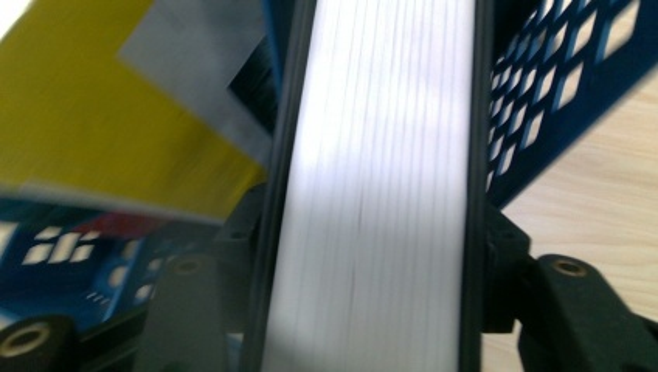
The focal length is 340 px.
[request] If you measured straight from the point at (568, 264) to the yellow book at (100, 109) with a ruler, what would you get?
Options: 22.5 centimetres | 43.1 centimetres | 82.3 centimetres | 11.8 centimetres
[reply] 11.8 centimetres
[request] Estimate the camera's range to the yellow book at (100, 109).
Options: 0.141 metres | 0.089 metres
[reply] 0.089 metres
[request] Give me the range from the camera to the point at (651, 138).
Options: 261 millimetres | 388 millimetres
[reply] 261 millimetres
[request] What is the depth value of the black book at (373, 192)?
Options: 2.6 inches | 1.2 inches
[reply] 2.6 inches
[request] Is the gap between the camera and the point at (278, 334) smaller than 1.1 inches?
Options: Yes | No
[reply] No
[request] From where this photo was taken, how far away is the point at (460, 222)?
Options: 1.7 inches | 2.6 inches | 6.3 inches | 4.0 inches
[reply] 2.6 inches
